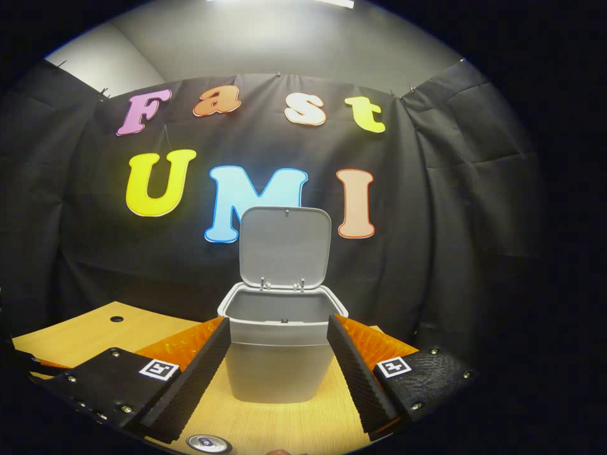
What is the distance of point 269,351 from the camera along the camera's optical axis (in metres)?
0.23

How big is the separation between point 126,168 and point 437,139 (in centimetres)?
137.6

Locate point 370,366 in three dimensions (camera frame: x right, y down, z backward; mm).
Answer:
(36, 77, -73)

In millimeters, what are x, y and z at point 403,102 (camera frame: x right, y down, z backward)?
(597, -807, -824)

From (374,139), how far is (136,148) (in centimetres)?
103.0

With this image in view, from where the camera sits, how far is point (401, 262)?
75.2 cm

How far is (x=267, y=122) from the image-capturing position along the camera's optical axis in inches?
27.26

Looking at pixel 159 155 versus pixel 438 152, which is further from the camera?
pixel 438 152

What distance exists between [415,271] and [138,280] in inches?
44.60

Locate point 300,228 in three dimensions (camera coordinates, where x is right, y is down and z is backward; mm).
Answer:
(-6, 2, -416)

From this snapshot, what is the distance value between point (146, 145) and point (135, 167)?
0.12 meters

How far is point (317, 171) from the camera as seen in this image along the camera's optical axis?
71.3cm

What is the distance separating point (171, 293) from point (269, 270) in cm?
47.0

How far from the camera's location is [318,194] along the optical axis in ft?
2.32

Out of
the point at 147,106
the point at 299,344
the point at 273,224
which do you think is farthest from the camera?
the point at 147,106

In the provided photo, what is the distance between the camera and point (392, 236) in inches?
29.74

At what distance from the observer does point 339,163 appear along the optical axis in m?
0.74

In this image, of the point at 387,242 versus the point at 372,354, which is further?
the point at 387,242

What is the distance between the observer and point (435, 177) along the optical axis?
29.00 inches

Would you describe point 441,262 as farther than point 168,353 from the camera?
Yes

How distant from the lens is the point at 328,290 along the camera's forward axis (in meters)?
0.41

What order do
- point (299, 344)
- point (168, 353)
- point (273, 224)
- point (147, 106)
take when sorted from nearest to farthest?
1. point (168, 353)
2. point (299, 344)
3. point (273, 224)
4. point (147, 106)

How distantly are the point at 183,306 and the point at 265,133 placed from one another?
80.7 cm
